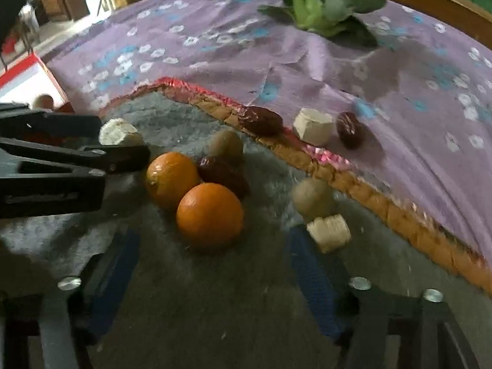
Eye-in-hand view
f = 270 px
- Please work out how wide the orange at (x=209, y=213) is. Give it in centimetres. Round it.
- 3 centimetres.
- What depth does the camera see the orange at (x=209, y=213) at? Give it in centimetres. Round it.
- 13 centimetres.
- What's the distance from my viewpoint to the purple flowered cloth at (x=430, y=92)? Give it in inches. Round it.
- 8 inches.
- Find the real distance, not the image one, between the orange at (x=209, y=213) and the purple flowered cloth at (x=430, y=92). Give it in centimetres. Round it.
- 26 centimetres.
